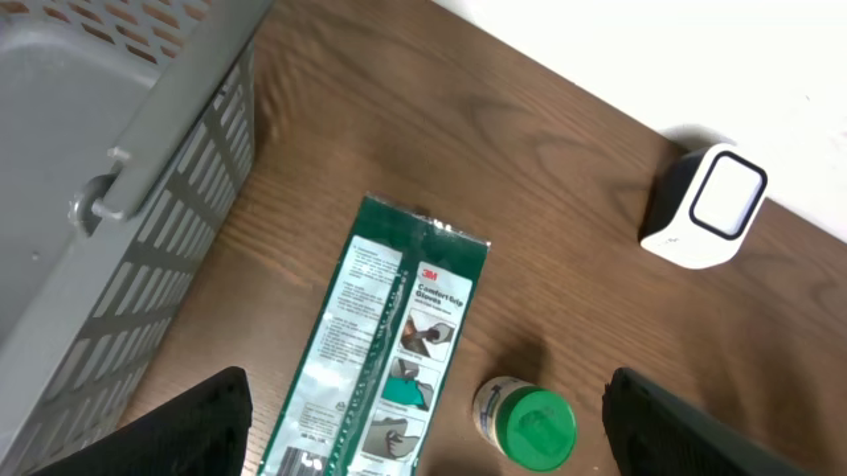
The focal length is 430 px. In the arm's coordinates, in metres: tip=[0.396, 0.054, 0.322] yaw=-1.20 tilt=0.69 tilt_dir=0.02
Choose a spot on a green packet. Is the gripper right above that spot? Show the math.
Green packet: at (354, 421)
Where the gripper would land: (330, 337)
Offset right in the picture ≈ 0.024 m
Offset up in the picture ≈ -0.074 m
Picture right, in the arm's axes = (cos(yaw), sin(yaw)) = (cos(-1.20), sin(-1.20)) = (0.362, -0.932)
Picture up, in the arm's axes = (-sin(yaw), cos(yaw)) = (0.932, 0.362)
Move = offset right × picture right + offset up × picture up = 0.024 × (0.362, -0.932) + (-0.074) × (0.932, 0.362) = (-0.060, -0.049) m
Goal = tip + move = (0.396, 0.054) + (-0.060, -0.049) = (0.336, 0.005) m
Distance to move = √((-0.060)² + (-0.049)²) = 0.077 m
Lined up (within 0.02 m)? 0.077 ≥ 0.02, so no
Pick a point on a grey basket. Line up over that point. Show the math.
Grey basket: at (146, 156)
Where the gripper would land: (330, 337)
Offset right in the picture ≈ -0.078 m
Offset up in the picture ≈ 0.067 m
Picture right, in the arm's axes = (cos(yaw), sin(yaw)) = (cos(-1.20), sin(-1.20)) = (0.362, -0.932)
Picture up, in the arm's axes = (-sin(yaw), cos(yaw)) = (0.932, 0.362)
Move = offset right × picture right + offset up × picture up = -0.078 × (0.362, -0.932) + 0.067 × (0.932, 0.362) = (0.034, 0.097) m
Goal = tip + move = (0.396, 0.054) + (0.034, 0.097) = (0.430, 0.151) m
Distance to move = √(0.034² + 0.097²) = 0.103 m
Already lined up (within 0.02 m)? 0.103 ≥ 0.02, so no
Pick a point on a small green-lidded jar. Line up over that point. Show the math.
Small green-lidded jar: at (524, 418)
Where the gripper would land: (330, 337)
Offset right in the picture ≈ 0.157 m
Offset up in the picture ≈ -0.064 m
Picture right, in the arm's axes = (cos(yaw), sin(yaw)) = (cos(-1.20), sin(-1.20)) = (0.362, -0.932)
Picture up, in the arm's axes = (-sin(yaw), cos(yaw)) = (0.932, 0.362)
Move = offset right × picture right + offset up × picture up = 0.157 × (0.362, -0.932) + (-0.064) × (0.932, 0.362) = (-0.003, -0.169) m
Goal = tip + move = (0.396, 0.054) + (-0.003, -0.169) = (0.393, -0.115) m
Distance to move = √((-0.003)² + (-0.169)²) = 0.169 m
Already lined up (within 0.02 m)? 0.169 ≥ 0.02, so no
